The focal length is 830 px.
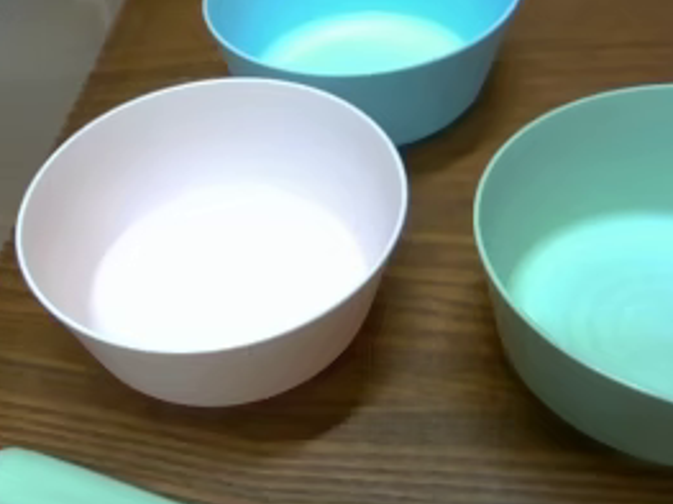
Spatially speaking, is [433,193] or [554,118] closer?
[554,118]

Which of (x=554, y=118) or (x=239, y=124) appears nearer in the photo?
(x=554, y=118)

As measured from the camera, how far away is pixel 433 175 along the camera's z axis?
325 mm

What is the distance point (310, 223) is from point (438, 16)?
0.131 metres

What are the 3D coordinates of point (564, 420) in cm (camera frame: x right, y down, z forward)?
(6.3, 4.8, 24.9)

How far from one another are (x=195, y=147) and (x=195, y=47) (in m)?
0.114

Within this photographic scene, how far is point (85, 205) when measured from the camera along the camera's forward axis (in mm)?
281

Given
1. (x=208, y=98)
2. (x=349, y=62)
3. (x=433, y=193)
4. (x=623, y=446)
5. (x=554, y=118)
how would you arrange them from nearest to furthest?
(x=623, y=446), (x=554, y=118), (x=208, y=98), (x=433, y=193), (x=349, y=62)

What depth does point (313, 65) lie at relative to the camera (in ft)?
1.235

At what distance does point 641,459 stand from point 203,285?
143 mm

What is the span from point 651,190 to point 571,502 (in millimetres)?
110

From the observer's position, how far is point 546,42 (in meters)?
0.380

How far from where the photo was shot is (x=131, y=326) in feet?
0.900

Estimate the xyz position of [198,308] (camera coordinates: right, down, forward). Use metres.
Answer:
(-0.047, 0.019, 0.279)

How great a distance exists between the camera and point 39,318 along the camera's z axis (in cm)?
28.3

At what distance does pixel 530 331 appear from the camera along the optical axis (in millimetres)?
215

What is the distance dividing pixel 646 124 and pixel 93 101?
22.5 cm

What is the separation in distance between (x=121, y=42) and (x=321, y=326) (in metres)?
0.239

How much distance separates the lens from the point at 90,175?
281 millimetres

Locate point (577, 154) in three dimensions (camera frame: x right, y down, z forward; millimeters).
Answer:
(72, -30, 279)

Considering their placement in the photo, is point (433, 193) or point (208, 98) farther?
point (433, 193)

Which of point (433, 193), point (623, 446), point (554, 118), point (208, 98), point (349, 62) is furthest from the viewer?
point (349, 62)

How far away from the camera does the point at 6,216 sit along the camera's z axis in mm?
303
